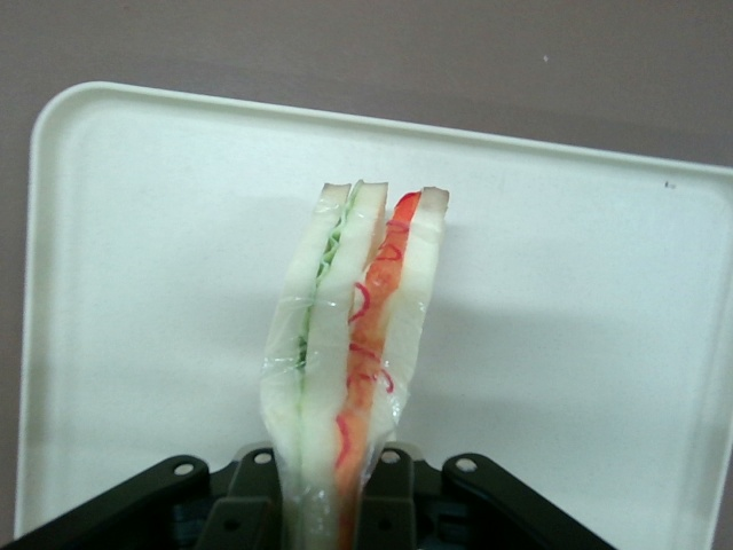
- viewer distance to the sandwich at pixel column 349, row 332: 12.5 cm
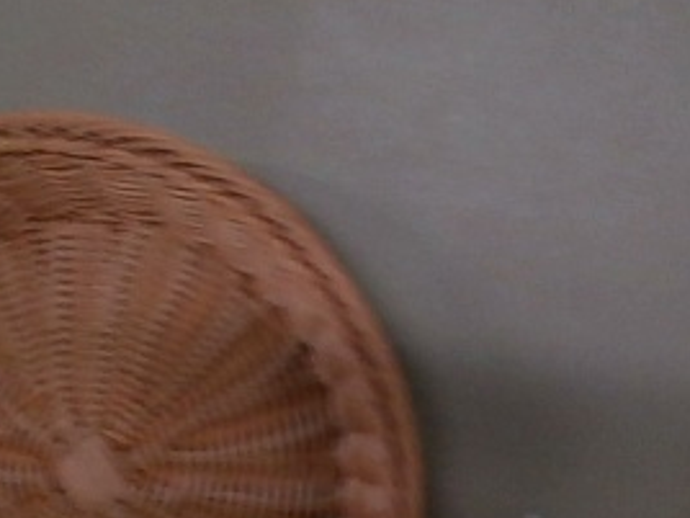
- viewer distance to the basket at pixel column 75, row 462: 43.4 cm
